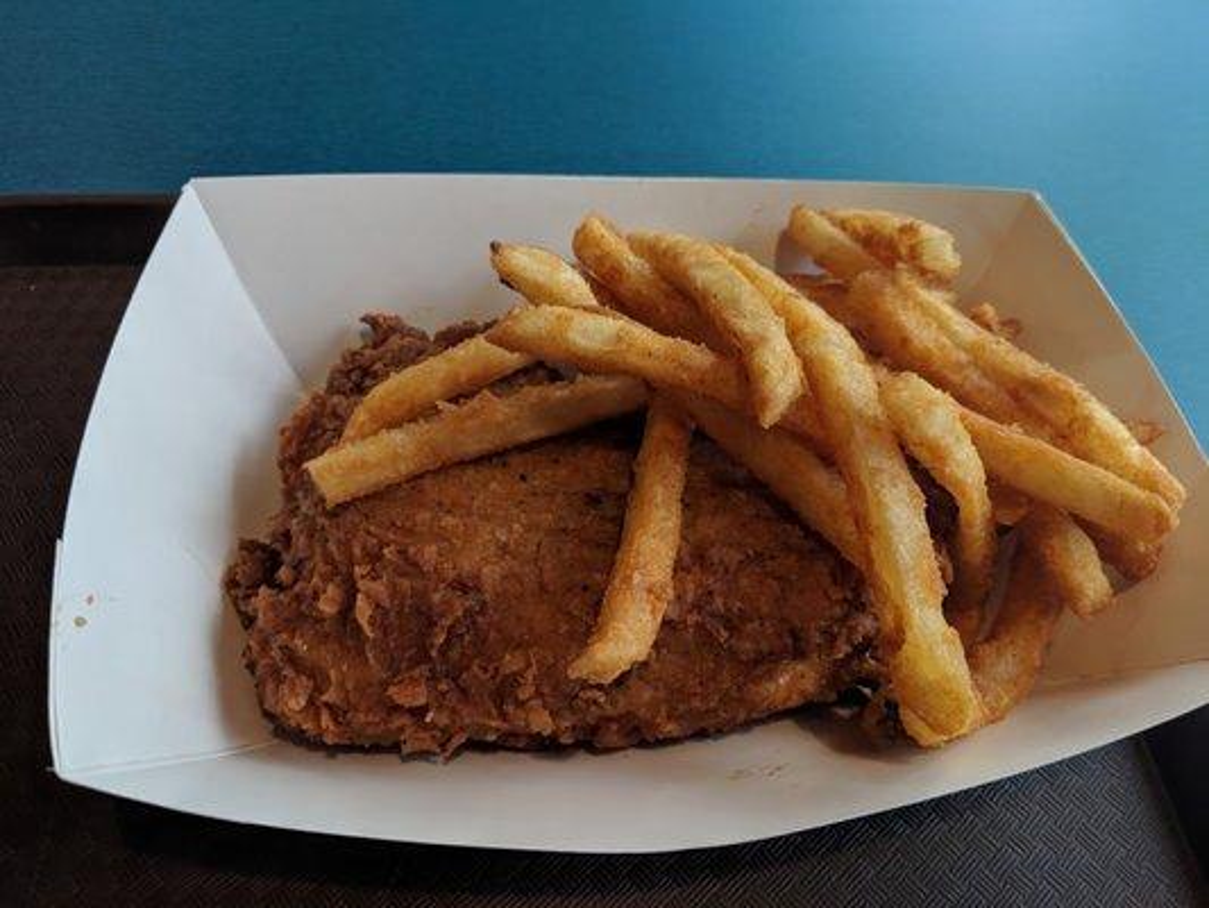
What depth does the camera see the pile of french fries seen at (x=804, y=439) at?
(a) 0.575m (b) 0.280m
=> b
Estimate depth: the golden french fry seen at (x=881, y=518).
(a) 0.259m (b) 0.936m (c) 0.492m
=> a
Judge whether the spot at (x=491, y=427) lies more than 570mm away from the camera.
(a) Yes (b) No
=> b
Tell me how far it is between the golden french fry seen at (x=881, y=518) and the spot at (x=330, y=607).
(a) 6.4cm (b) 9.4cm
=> b
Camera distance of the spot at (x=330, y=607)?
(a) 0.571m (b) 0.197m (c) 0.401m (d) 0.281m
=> d
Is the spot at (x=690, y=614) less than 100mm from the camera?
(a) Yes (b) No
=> b
